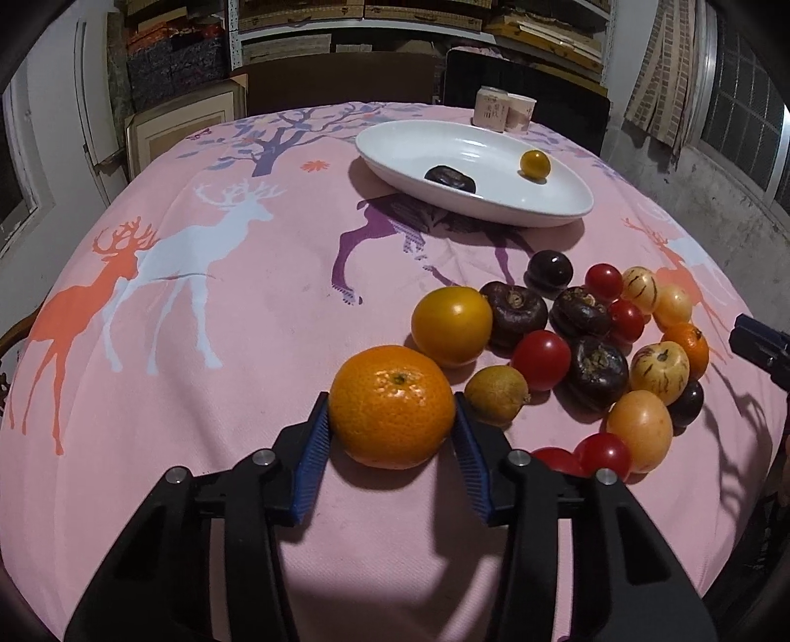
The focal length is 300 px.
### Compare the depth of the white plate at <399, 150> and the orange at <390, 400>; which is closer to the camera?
The orange

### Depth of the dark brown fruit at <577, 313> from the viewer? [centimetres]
15.4 centimetres

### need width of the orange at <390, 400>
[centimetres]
4.5 centimetres

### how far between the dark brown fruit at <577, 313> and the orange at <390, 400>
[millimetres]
128 millimetres

